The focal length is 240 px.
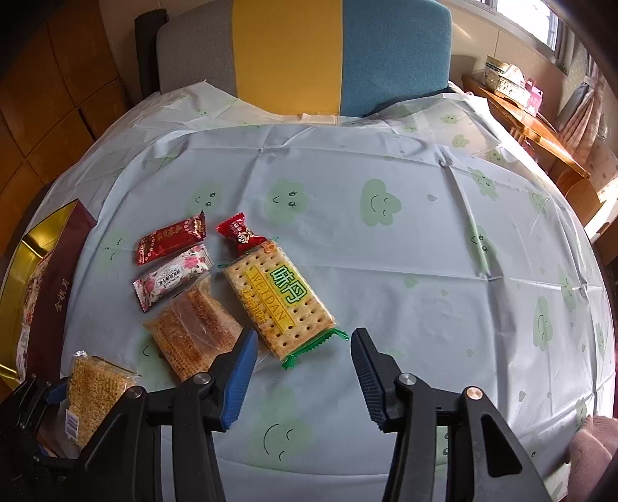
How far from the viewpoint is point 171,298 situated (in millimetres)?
188

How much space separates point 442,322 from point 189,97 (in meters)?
0.816

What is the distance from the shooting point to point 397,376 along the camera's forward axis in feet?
0.255

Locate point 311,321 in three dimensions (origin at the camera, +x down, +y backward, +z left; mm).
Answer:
(35, -159, -5)

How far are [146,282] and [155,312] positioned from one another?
0.095 ft

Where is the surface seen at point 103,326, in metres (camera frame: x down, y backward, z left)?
(0.057, -0.172, 0.202)

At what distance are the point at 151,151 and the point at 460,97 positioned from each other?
82.0 cm

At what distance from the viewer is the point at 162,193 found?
253 millimetres

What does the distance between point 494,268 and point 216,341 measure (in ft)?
0.879

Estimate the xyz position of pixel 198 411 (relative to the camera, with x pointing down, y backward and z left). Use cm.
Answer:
(4.3, -5.8, 3.2)

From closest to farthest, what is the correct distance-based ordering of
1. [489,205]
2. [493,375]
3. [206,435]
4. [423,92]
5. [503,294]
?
1. [206,435]
2. [493,375]
3. [503,294]
4. [489,205]
5. [423,92]

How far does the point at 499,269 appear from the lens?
18.7 cm

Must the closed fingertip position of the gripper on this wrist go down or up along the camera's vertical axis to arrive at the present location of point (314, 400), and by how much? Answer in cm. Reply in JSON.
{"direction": "down", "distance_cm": 5.4}

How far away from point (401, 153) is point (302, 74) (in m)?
0.601

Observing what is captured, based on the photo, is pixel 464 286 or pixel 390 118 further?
pixel 390 118

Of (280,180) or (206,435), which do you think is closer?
(206,435)

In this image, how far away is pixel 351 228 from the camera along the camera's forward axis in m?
0.218

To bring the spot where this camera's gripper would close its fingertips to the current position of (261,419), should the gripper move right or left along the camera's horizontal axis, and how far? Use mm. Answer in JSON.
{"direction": "left", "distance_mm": 31}

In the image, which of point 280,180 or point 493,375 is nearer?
point 493,375

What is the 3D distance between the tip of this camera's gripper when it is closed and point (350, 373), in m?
0.057

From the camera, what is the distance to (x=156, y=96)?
2.097ft

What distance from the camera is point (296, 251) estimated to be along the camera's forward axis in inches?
8.20

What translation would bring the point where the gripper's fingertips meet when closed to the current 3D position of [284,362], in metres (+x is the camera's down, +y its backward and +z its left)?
(0.025, -0.021, 0.014)

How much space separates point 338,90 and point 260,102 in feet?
0.915

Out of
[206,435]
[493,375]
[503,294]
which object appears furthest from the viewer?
[503,294]

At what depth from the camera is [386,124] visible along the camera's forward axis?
53.6 centimetres

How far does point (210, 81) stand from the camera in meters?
0.622
